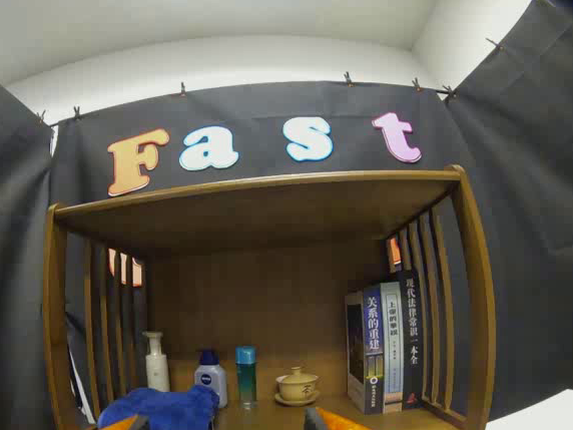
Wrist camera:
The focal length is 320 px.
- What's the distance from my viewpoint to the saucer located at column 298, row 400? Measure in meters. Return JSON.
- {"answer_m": 0.54}
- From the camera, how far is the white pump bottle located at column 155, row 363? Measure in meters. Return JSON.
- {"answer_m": 0.55}
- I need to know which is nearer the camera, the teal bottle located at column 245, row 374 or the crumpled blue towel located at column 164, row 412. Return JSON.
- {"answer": "crumpled blue towel"}
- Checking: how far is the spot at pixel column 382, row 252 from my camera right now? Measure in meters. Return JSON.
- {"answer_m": 0.73}
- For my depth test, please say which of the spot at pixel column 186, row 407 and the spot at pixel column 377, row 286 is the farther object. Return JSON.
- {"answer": "spot at pixel column 377, row 286"}
